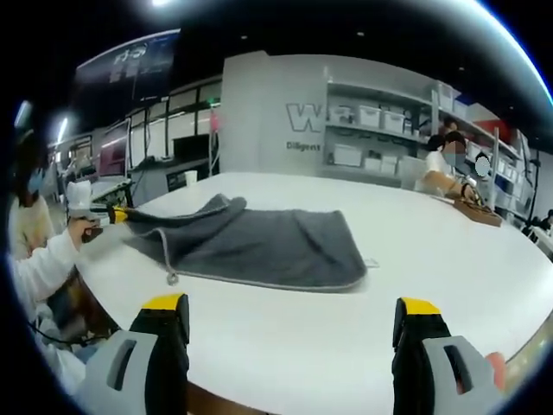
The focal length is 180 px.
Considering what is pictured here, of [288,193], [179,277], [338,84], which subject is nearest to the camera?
[179,277]

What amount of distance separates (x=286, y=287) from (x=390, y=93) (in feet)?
8.362

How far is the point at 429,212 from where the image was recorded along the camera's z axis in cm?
68.5

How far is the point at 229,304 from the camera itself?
246 millimetres

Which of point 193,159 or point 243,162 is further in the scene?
point 243,162

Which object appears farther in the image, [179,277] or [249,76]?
[249,76]

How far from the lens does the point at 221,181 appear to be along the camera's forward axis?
0.997 metres

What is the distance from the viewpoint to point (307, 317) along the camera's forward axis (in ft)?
0.762

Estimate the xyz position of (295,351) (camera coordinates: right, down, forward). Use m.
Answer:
(0.011, 0.167, 0.180)

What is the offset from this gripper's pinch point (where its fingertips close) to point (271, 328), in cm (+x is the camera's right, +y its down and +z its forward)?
(-3.2, 9.6, 8.5)

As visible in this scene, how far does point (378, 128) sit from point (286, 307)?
7.450ft

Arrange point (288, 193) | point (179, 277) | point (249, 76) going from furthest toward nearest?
1. point (249, 76)
2. point (288, 193)
3. point (179, 277)

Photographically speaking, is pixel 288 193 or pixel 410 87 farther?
pixel 410 87

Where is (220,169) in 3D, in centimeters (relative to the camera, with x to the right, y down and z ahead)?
(-111.8, -77.6, 288.3)

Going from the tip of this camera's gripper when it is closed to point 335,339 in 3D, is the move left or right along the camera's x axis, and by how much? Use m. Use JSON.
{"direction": "right", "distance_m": 0.053}

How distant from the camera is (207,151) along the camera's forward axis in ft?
9.508

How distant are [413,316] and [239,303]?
0.242 metres

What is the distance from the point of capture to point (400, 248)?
0.404 m

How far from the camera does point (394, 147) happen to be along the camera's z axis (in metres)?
2.395

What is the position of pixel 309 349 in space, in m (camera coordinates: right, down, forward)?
(0.028, 0.167, 0.182)

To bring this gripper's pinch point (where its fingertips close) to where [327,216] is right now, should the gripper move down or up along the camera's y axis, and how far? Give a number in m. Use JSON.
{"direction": "up", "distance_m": 0.053}

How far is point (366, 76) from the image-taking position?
2.054 meters

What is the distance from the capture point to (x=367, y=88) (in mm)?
1708

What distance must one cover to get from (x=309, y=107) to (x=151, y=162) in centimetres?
250.0

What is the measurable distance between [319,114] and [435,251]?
2.672m

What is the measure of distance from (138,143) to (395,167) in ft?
19.842

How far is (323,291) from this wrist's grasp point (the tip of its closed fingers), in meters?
0.176
